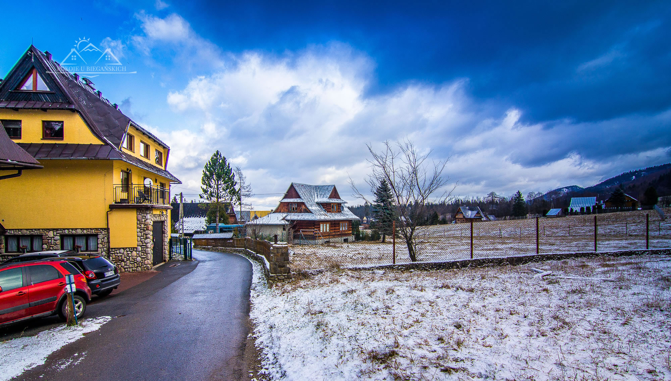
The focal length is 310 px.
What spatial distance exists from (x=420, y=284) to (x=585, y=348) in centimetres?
470

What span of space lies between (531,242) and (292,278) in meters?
20.6

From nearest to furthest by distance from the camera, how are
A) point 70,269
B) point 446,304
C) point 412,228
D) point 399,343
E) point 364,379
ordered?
point 364,379
point 399,343
point 446,304
point 70,269
point 412,228

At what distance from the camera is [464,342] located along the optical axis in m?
4.97

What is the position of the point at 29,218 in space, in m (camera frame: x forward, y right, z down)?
(15.59, -15.53, 1.42)

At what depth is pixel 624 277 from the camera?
8648mm

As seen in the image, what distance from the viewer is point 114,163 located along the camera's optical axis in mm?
16016

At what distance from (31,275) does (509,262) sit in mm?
14721

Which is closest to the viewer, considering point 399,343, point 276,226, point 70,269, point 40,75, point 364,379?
point 364,379

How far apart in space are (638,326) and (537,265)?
262 inches

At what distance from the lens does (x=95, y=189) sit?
15859 mm

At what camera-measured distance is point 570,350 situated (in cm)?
448

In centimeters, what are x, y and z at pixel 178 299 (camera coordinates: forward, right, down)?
(1001, -510, 355)

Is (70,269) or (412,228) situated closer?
(70,269)

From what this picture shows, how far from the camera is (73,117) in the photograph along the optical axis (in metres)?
15.9

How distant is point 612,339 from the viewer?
187 inches

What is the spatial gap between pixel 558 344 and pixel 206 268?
1648cm

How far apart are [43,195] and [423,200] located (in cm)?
1880

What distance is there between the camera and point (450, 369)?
13.7 ft

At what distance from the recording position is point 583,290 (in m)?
7.56

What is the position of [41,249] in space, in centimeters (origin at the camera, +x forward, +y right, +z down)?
(1565, -1498, 300)

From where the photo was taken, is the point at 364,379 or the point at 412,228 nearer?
the point at 364,379
